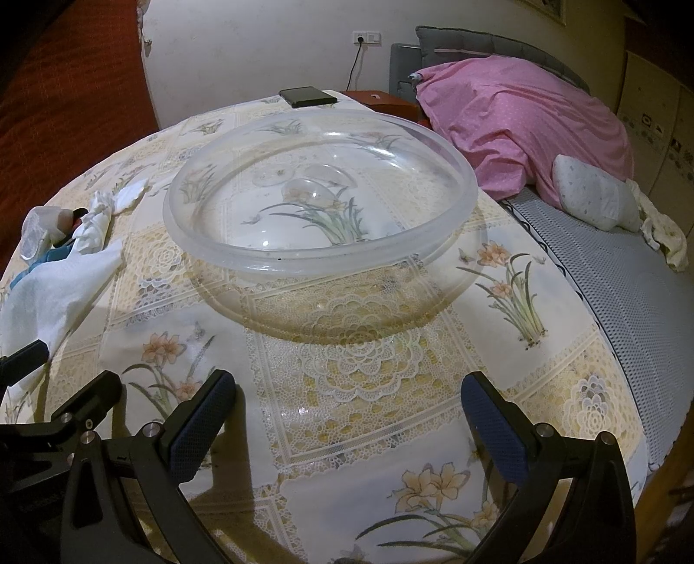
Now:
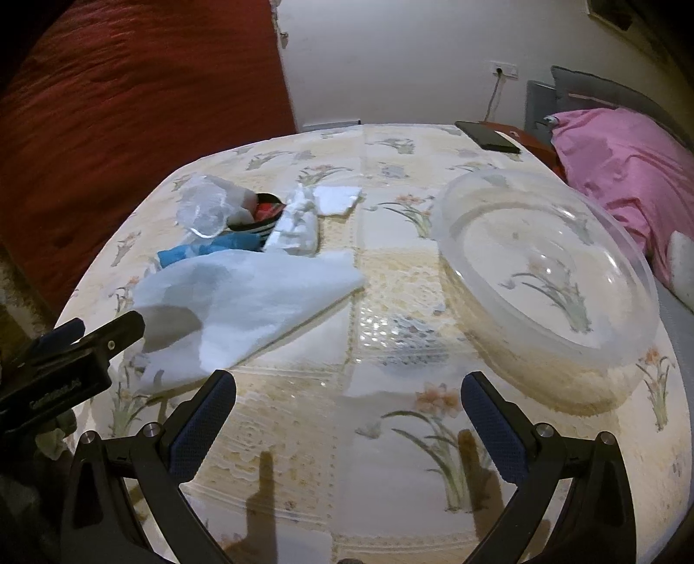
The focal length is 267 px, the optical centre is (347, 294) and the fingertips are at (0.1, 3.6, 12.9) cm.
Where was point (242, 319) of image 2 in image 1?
[50, 316]
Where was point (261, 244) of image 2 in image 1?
[69, 252]
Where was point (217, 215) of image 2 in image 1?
[33, 238]
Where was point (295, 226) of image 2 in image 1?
[86, 229]
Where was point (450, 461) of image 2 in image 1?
[169, 409]
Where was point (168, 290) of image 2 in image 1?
[13, 311]
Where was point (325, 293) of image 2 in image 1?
[92, 278]
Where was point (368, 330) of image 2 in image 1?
[120, 299]
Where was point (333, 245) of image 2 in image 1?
[117, 236]
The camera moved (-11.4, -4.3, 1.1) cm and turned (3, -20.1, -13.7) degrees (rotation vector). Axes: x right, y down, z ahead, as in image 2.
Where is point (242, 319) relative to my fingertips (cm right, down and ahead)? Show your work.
Same point in image 1: (50, 316)
Lens distortion: too large to triangulate
Depth by eye ≈ 17.3 cm
Right of the camera ≈ -7.2 cm
Down from the camera ≈ 1.7 cm
From the fingertips = (right, down, depth) - fingertips = (-7.2, 1.7, 17.3) - (0.1, 3.6, 12.9) = (-7.3, -1.9, 4.4) cm
Between the fingers? no
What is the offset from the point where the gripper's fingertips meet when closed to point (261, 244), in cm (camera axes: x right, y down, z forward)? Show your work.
Same point in image 1: (69, 252)
Lens distortion: too large to triangulate
Depth by eye ≈ 23.2 cm
Right of the camera ≈ -7.9 cm
Down from the camera ≈ -4.6 cm
From the fingertips = (right, down, depth) - fingertips = (-7.9, -4.6, 23.2) - (0.1, 3.6, 12.9) = (-8.0, -8.2, 10.3) cm
Between the fingers? no
